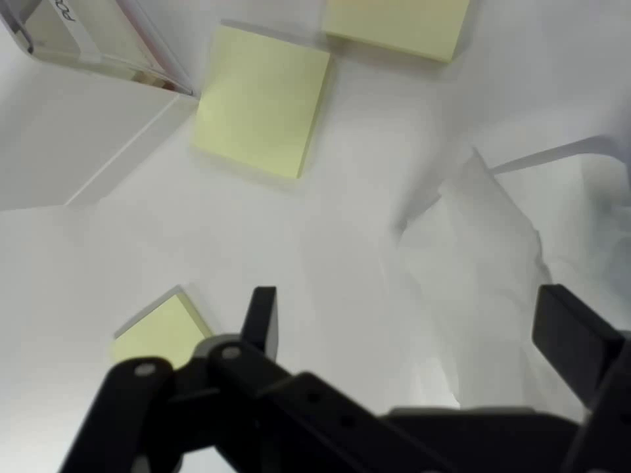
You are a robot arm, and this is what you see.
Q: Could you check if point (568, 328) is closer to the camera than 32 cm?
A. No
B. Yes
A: B. Yes
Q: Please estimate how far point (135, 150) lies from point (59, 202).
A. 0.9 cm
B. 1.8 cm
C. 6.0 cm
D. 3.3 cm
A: C. 6.0 cm
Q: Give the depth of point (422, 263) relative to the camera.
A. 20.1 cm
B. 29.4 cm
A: B. 29.4 cm
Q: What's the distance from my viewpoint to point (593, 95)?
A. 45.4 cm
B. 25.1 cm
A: B. 25.1 cm
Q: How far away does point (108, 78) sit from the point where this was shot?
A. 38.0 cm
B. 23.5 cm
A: B. 23.5 cm
